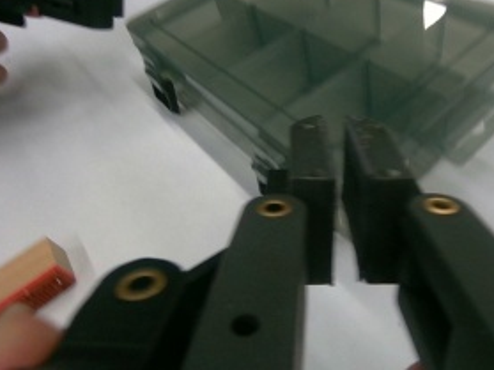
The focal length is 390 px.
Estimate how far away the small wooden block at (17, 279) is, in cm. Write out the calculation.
True size ≈ 2.5 cm
Edge pixels: (7, 264), (36, 308)
Size in pixels = √((36 − 7)² + (308 − 264)²) = 53 px
Depth = focal length × true size / size in pixels = 390 × 2.5 / 53 = 18.4 cm
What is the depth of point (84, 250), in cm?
19.3
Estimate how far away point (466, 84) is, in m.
0.160
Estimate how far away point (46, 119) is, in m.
0.269
